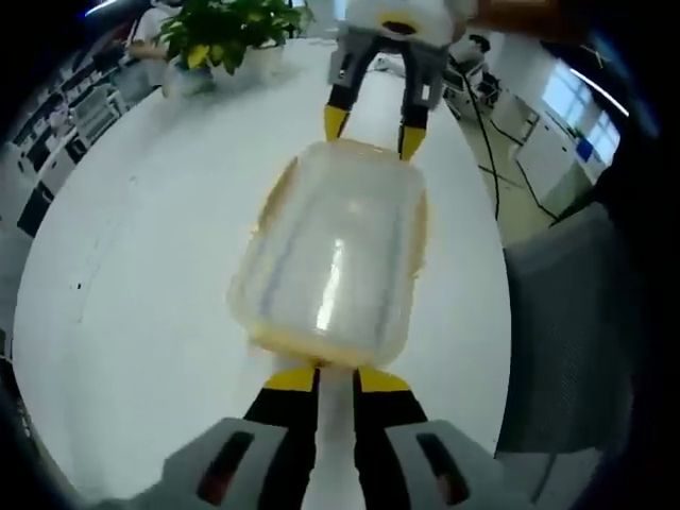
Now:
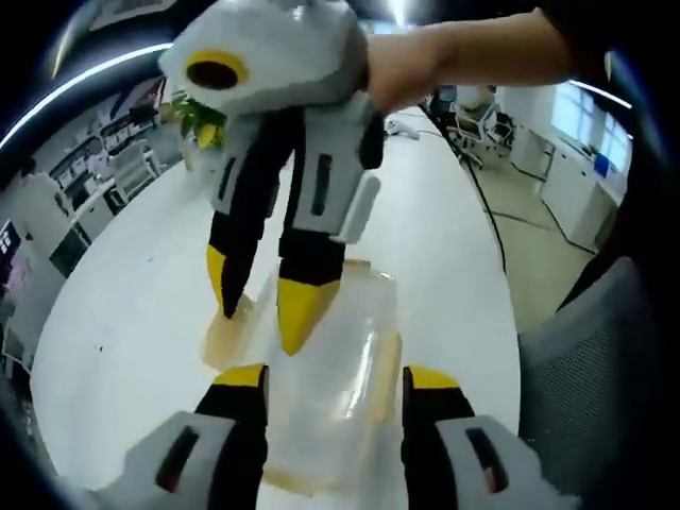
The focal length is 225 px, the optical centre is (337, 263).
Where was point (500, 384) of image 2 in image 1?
[494, 288]
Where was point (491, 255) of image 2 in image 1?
[477, 182]
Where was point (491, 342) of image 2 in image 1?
[482, 250]
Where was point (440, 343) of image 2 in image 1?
[441, 243]
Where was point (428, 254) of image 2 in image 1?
[423, 169]
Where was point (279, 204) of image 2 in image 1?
[273, 117]
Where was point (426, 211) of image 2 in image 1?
hidden
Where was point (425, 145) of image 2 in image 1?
hidden
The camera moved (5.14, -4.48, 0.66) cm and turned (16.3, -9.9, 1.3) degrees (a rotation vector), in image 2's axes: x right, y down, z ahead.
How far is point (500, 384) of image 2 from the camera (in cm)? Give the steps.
In image 1: (494, 288)
Lens distortion: too large to triangulate
Depth: about 16.0 cm
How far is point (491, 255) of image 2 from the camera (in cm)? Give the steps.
In image 1: (477, 182)
Lens distortion: too large to triangulate
Depth: about 27.8 cm
